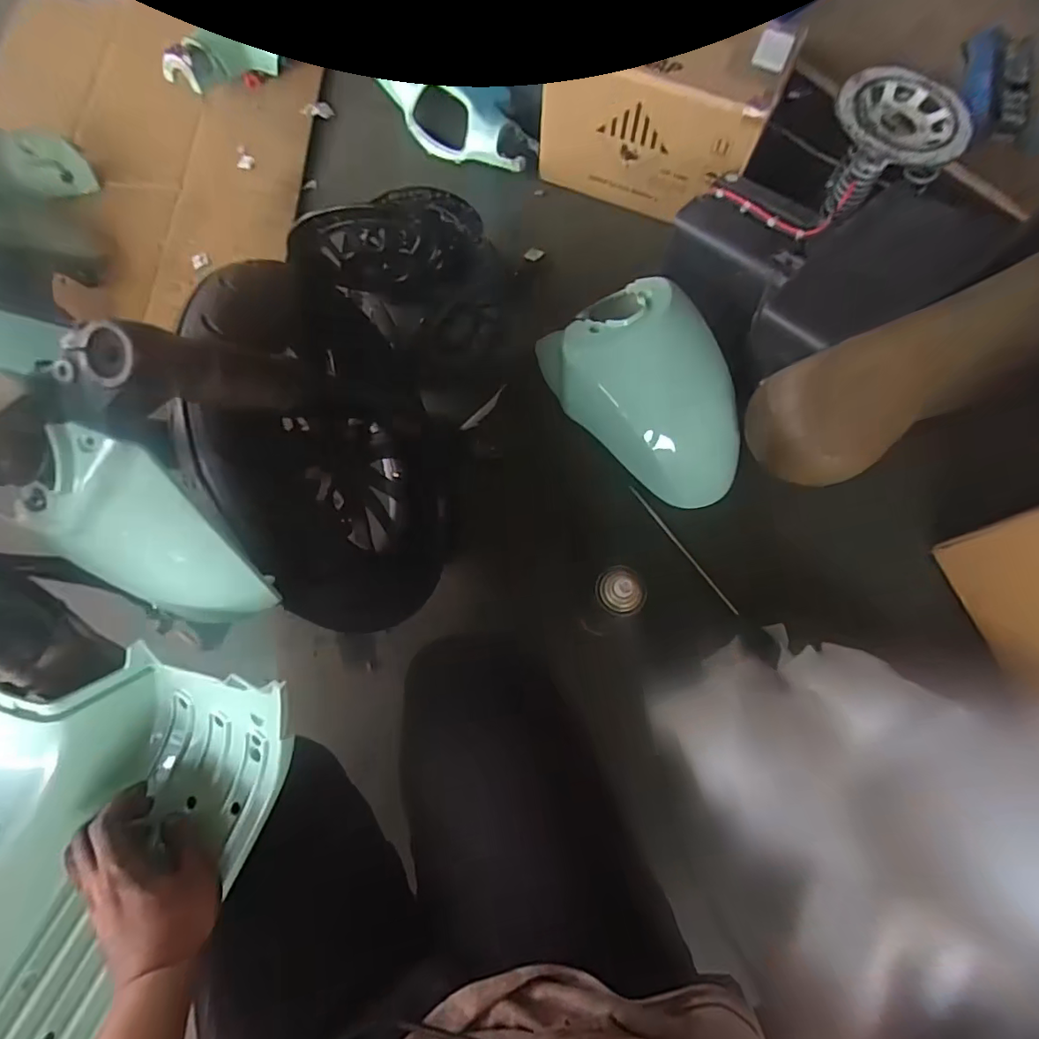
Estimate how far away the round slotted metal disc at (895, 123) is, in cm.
77.9
